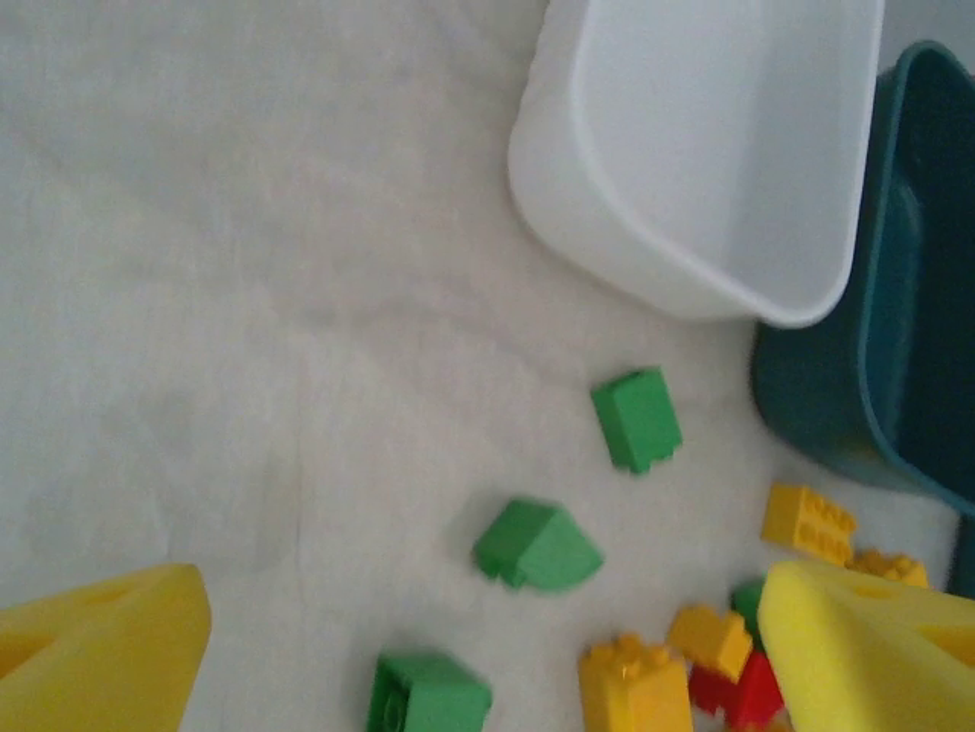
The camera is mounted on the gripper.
**Question:** If one sentence says the white container at pixel column 692, row 133 is not left of centre and another says the white container at pixel column 692, row 133 is not right of centre, which sentence is wrong, the first or the second?
**Answer:** The second.

**Question:** If this photo were cut into a left photo and a right photo, which one, left or right, would the small green brick at pixel column 634, row 410 mostly be missing from?
**Answer:** Left.

